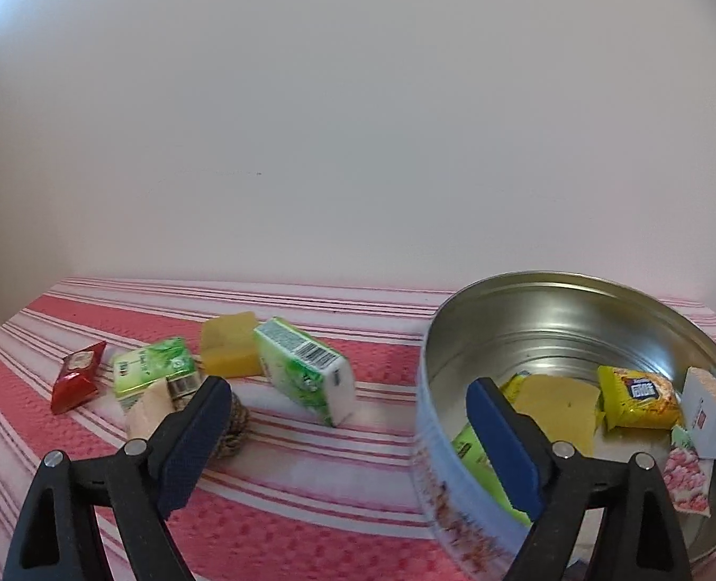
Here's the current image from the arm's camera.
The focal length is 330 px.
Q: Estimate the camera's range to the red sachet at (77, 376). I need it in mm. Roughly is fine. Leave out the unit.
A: 180
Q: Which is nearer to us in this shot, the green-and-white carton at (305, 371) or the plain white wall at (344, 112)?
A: green-and-white carton
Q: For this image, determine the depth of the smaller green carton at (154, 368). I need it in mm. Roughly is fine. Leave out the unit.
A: 196
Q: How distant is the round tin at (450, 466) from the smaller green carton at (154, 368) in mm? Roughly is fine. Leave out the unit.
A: 202
